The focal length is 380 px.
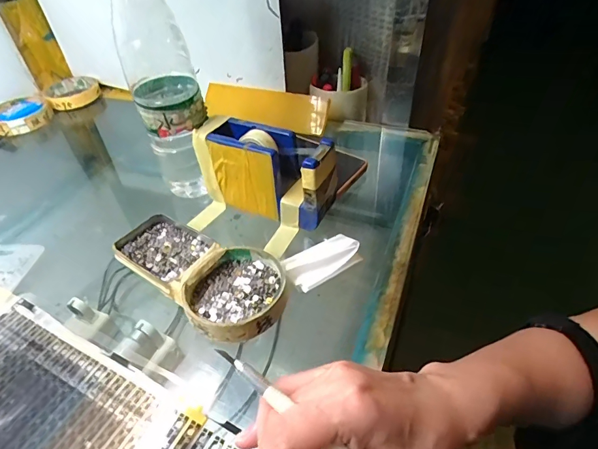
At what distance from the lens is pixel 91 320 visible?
18.77 inches

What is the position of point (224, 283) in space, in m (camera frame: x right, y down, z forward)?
(-0.064, 0.051, 0.330)

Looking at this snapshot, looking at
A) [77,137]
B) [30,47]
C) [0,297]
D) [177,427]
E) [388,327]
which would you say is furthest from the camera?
[77,137]

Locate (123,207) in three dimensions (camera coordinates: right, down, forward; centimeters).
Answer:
(-40.5, -4.0, 88.4)

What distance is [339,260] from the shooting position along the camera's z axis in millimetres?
334

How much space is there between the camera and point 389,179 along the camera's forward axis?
0.57 metres

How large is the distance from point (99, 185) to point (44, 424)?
676 millimetres

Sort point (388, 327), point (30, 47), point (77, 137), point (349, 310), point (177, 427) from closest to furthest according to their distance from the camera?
point (177, 427) < point (388, 327) < point (349, 310) < point (30, 47) < point (77, 137)

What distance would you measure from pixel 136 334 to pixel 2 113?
1.421ft

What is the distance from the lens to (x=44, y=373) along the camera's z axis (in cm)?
27.9

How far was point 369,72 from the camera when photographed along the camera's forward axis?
557 mm

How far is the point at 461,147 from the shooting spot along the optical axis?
4.222ft

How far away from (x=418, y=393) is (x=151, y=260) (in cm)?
25.2

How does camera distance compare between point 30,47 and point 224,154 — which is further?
point 30,47

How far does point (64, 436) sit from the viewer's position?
246 mm

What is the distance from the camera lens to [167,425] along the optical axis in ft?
0.81

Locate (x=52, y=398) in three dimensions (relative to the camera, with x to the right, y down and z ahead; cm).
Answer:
(-17.0, 12.0, 26.5)

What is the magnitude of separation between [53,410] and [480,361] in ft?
0.96

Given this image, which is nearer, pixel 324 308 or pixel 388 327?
pixel 388 327

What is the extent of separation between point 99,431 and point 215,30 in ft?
1.56

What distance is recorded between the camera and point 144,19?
1.092 feet

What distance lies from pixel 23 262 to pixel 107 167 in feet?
1.66

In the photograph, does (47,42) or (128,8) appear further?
(47,42)
